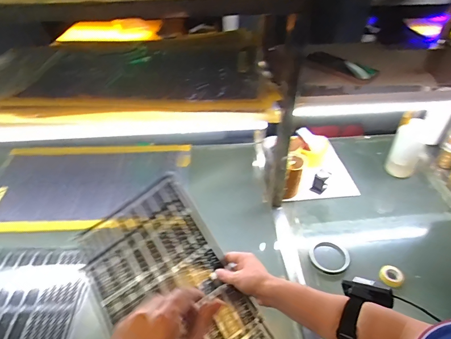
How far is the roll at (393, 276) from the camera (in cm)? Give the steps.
Opposite edges: (378, 276), (404, 276)
Real size ≈ 5.4 cm
Apparent size = 404 − 378 = 26 px
Focal length ≈ 330 px
Distance = focal length × real size / apparent size = 330 × 5.4 / 26 = 68.5 cm
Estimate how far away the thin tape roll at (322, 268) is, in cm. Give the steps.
Opposite edges: (309, 257), (350, 257)
Real size ≈ 9.2 cm
Apparent size = 350 − 309 = 41 px
Distance = focal length × real size / apparent size = 330 × 9.2 / 41 = 74.0 cm
